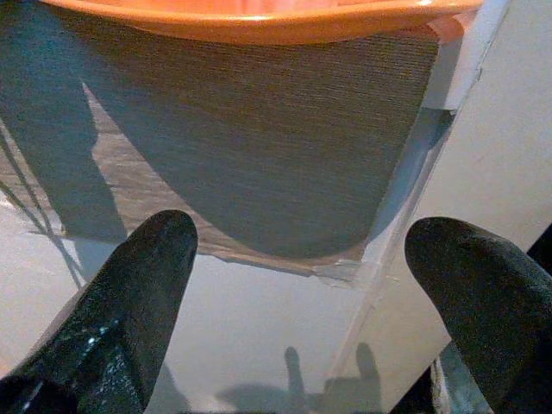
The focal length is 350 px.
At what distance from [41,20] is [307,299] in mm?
260

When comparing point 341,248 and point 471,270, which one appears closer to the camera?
point 471,270

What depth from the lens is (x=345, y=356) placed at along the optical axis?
371 mm

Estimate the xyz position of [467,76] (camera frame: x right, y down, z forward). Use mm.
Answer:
(82, -55, 150)

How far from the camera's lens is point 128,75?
170mm

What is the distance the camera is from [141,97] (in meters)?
0.18

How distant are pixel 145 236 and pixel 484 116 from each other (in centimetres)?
15.9

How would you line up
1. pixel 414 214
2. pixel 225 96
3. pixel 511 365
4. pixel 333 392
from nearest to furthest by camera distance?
pixel 511 365, pixel 225 96, pixel 414 214, pixel 333 392

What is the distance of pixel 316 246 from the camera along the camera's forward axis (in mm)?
245

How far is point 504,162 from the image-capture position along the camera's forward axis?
17.8 cm

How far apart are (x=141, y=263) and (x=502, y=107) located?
16.7 cm

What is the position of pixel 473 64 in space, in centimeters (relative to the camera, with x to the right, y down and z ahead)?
(8.3, -5.9, 14.6)

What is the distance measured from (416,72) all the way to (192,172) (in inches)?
5.24

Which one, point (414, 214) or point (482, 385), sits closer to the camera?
point (482, 385)

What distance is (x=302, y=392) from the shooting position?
1.535ft

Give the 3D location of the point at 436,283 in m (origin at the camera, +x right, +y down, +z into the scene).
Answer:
(0.041, 0.021, 0.090)

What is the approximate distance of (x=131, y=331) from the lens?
6.2cm

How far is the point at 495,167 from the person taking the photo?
0.18 m

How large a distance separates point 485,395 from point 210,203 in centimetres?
18.5

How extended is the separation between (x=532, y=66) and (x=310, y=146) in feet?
0.33

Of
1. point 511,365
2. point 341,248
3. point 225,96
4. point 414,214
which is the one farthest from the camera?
point 341,248

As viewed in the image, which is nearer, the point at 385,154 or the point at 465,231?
the point at 465,231

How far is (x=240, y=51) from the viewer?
154 millimetres
